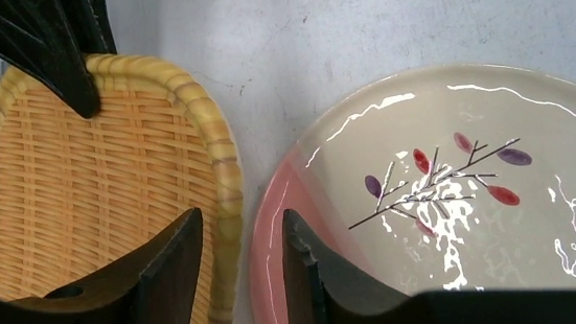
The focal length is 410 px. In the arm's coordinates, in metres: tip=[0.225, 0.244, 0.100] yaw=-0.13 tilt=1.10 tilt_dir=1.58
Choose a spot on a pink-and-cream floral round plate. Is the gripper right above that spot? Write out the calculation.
Pink-and-cream floral round plate: pixel (444, 178)
Where the gripper would land: (246, 221)
Error right in the picture ≈ 0.082 m
Error up in the picture ≈ 0.027 m
Picture right, in the arm's axes = (cos(yaw), sin(yaw)) = (cos(-0.13), sin(-0.13)) = (0.992, -0.130)
Picture up, in the arm's axes = (-sin(yaw), cos(yaw)) = (0.130, 0.992)
Move = error right * picture right + error up * picture up = 0.082 * (0.992, -0.130) + 0.027 * (0.130, 0.992) = (0.085, 0.016) m
Goal = tip + move = (0.225, 0.244) + (0.085, 0.016) = (0.310, 0.260) m
Length of the move = sqrt(0.085^2 + 0.016^2) = 0.086 m
Lined up (within 0.02 m)? 0.086 >= 0.02, so no
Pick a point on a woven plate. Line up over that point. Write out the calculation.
Woven plate: pixel (81, 191)
Where the gripper would land: (246, 221)
Error right in the picture ≈ -0.104 m
Error up in the picture ≈ 0.020 m
Picture right, in the arm's axes = (cos(yaw), sin(yaw)) = (cos(-0.13), sin(-0.13)) = (0.992, -0.130)
Picture up, in the arm's axes = (-sin(yaw), cos(yaw)) = (0.130, 0.992)
Move = error right * picture right + error up * picture up = -0.104 * (0.992, -0.130) + 0.020 * (0.130, 0.992) = (-0.101, 0.033) m
Goal = tip + move = (0.225, 0.244) + (-0.101, 0.033) = (0.124, 0.277) m
Length of the move = sqrt((-0.101)^2 + 0.033^2) = 0.106 m
Lined up already (within 0.02 m)? 0.106 >= 0.02, so no
